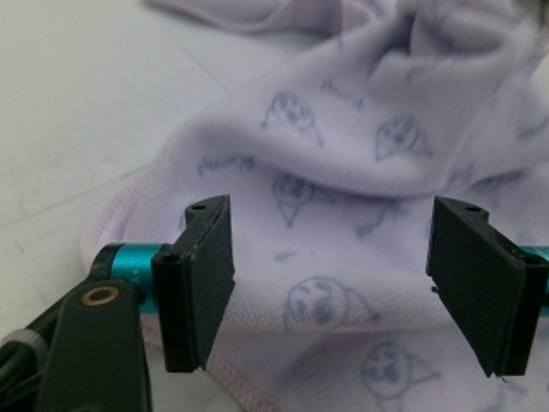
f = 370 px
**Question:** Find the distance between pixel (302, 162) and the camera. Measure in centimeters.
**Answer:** 16.0 cm

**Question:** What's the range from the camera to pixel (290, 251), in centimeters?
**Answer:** 14.7 cm

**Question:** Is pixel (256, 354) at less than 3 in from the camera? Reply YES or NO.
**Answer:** NO

